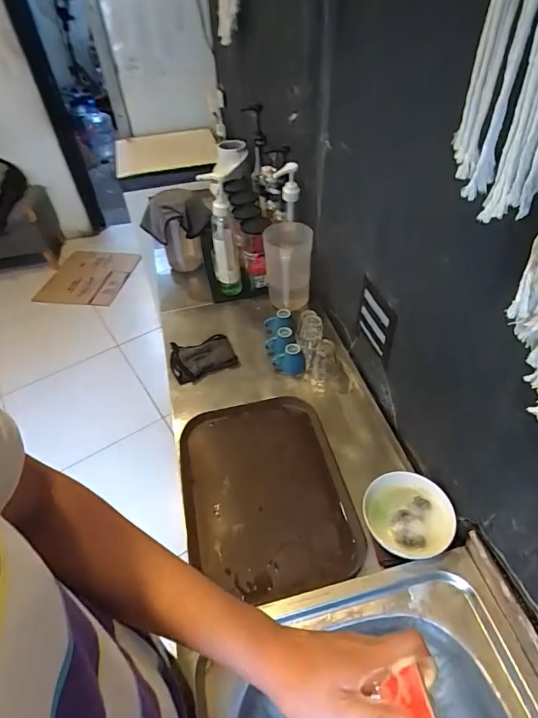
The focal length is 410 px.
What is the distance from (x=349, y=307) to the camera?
1072 millimetres

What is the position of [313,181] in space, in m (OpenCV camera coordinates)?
(0.114, -0.454, 1.054)

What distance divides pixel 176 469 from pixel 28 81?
6.934 feet

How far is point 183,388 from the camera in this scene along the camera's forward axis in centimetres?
98.0

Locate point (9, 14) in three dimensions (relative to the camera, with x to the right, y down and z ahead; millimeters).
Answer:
(-1259, -1672, 1997)

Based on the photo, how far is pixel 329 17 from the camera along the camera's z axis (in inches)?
29.99

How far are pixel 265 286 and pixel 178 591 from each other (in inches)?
37.60

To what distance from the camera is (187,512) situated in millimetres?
806

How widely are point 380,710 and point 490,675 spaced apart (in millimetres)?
396

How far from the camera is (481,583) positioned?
0.638m

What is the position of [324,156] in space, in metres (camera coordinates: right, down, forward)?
(0.129, -0.472, 0.958)

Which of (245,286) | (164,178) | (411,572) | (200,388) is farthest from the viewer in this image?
(164,178)

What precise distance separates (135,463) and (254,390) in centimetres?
98.3

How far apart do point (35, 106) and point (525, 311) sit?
2743mm

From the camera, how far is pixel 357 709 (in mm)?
315

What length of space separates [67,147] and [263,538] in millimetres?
2578

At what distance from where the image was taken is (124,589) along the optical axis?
344mm

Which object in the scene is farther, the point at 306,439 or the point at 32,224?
the point at 32,224

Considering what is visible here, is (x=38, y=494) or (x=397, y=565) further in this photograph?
(x=397, y=565)

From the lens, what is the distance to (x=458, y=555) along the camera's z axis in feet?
2.226

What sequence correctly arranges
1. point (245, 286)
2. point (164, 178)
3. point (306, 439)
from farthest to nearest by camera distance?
point (164, 178) > point (245, 286) > point (306, 439)

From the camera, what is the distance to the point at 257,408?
3.053ft

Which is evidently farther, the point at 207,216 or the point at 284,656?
the point at 207,216
